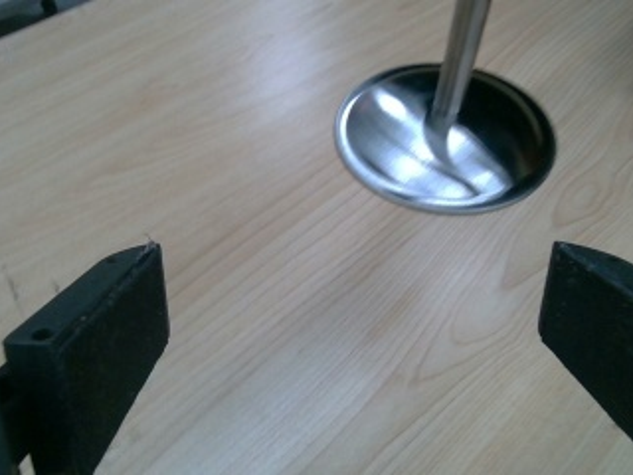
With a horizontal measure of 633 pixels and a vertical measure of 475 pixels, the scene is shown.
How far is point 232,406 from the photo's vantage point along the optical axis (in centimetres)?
20.3

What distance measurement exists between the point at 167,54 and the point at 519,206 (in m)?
0.306

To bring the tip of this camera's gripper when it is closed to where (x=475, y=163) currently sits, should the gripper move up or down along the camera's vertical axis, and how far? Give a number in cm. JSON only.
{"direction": "up", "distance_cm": 5.5}

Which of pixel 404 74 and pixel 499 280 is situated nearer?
pixel 499 280

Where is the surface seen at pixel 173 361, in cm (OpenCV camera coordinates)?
(-7.3, 6.3, 21.6)

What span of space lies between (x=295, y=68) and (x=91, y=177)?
0.176 meters

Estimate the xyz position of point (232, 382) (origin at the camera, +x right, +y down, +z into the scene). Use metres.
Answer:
(-0.041, 0.071, 0.209)

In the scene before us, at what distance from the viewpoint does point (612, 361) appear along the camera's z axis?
0.076 meters

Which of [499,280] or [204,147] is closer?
[499,280]

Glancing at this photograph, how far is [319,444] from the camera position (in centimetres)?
19.2

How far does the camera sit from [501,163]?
27.6 cm

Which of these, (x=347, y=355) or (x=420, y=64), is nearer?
(x=347, y=355)

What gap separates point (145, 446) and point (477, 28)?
10.70 inches

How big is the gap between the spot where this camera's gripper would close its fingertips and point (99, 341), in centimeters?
6.3

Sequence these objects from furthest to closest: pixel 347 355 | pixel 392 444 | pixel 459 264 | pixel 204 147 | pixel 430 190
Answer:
pixel 204 147, pixel 430 190, pixel 459 264, pixel 347 355, pixel 392 444

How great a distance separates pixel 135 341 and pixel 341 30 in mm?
362

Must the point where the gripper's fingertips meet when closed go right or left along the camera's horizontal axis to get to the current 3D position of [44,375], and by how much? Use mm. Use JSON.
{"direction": "left", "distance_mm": 44}

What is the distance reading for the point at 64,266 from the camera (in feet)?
0.824

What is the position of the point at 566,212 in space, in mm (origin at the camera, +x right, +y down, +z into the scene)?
(148, -15, 256)

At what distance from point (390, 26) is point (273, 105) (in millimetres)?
139

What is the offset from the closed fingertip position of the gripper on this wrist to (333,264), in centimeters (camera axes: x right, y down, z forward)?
(0.2, 0.8, 13.0)

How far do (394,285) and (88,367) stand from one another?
188 millimetres

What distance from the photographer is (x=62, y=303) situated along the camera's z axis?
6.6 cm

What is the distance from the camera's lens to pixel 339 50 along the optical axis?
1.174 ft

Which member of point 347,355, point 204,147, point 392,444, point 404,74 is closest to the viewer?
point 392,444

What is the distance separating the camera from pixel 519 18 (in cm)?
37.2

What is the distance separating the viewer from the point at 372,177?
0.273m
